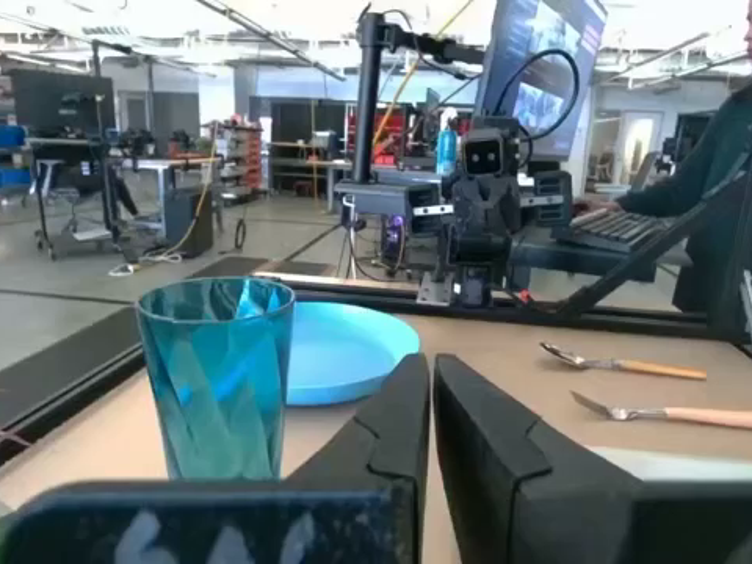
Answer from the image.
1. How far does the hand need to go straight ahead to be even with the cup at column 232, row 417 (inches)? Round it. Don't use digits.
Six inches.
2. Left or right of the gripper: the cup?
Left.
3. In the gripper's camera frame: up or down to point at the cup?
Down.
